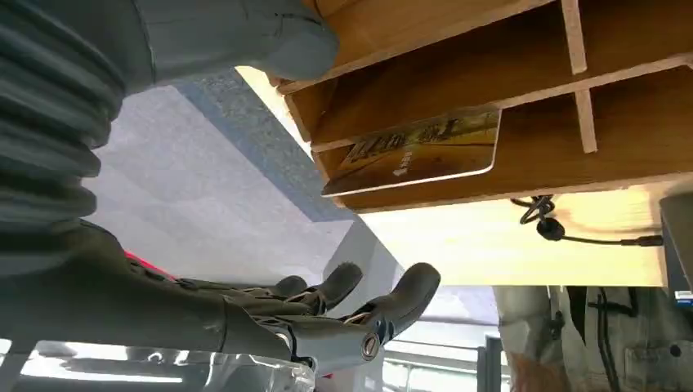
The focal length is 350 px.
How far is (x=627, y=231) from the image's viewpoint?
0.322m

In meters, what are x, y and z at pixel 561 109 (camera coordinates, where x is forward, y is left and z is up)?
(0.131, -0.080, 0.033)

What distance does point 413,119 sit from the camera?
0.128m

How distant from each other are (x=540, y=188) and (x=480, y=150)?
0.034 metres

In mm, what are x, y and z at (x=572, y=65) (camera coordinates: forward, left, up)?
(100, -64, 38)

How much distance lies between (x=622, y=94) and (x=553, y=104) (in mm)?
21

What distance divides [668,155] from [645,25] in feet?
0.124

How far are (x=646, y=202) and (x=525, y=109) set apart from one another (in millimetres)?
232

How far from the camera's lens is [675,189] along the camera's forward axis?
0.269 m

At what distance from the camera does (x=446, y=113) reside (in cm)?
12.2

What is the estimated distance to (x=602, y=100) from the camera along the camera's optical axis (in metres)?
0.123

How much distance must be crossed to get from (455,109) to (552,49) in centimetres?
3.6

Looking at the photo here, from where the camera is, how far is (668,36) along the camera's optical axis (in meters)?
0.094

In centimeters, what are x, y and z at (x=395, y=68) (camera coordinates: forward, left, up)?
(15.5, -2.1, 5.7)

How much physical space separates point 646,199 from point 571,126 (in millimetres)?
232

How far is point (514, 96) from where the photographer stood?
11.0cm

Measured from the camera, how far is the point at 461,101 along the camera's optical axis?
0.397ft

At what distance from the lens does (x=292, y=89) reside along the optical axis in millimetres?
138
